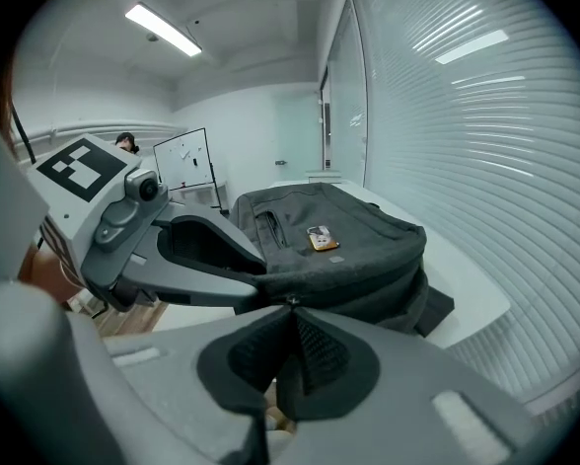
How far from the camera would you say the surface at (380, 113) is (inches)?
Around 22.6 inches
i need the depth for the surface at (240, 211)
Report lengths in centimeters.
Around 37.4 centimeters
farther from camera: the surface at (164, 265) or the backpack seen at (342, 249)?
The backpack seen at (342, 249)
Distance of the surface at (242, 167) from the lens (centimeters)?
Around 287.0 centimeters
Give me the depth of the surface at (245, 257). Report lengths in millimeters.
Around 132 millimeters
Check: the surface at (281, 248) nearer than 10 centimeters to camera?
No
